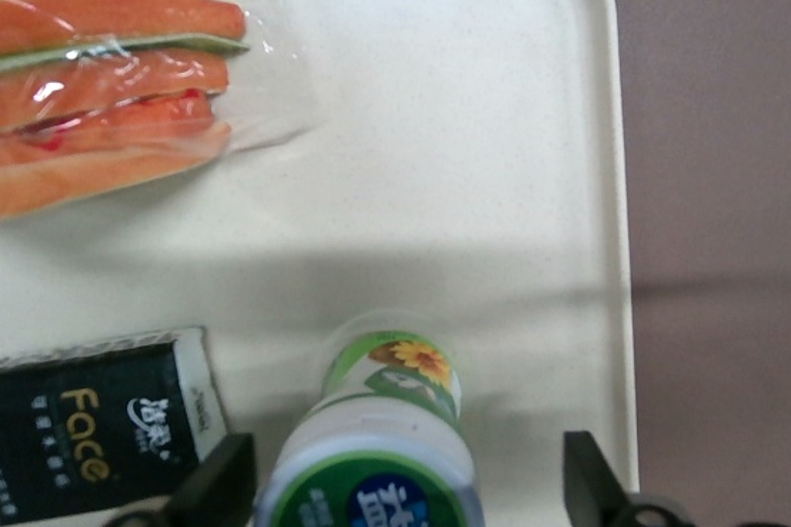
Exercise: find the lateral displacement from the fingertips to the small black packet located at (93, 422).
0.104 m to the left.
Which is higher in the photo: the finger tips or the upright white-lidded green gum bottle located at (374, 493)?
The finger tips.
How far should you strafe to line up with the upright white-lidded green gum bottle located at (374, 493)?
0.007 m to the left.
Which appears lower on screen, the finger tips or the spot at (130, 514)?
The spot at (130, 514).
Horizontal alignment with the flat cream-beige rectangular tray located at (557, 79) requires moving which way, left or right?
Right.
